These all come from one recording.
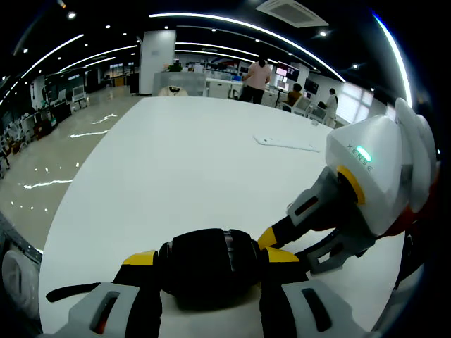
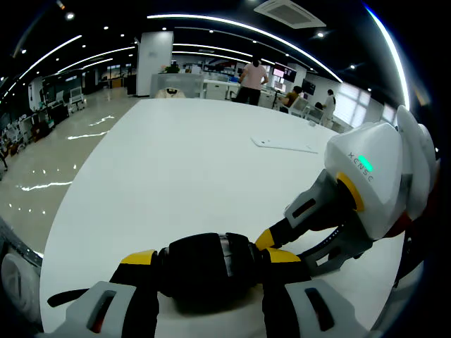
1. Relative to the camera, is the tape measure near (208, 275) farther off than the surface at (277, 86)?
no
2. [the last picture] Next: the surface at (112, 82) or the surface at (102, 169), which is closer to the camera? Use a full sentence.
Of the two, the surface at (112, 82) and the surface at (102, 169), the one nearest the camera is the surface at (102, 169).
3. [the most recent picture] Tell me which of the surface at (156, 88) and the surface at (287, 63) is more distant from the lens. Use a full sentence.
Of the pair the surface at (156, 88) and the surface at (287, 63), the one farther out is the surface at (287, 63).
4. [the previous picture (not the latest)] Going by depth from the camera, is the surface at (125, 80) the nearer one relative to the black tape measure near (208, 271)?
no
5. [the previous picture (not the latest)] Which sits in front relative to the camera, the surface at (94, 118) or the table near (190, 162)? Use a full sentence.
Of the surface at (94, 118) and the table near (190, 162), the shallower in depth is the table near (190, 162).
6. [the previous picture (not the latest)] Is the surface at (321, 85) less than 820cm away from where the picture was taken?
yes
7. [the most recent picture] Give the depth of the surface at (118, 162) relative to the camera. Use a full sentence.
The distance between the lens and the surface at (118, 162) is 26.5cm.
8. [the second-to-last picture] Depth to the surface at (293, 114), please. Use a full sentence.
The distance from the camera to the surface at (293, 114) is 94.1cm.
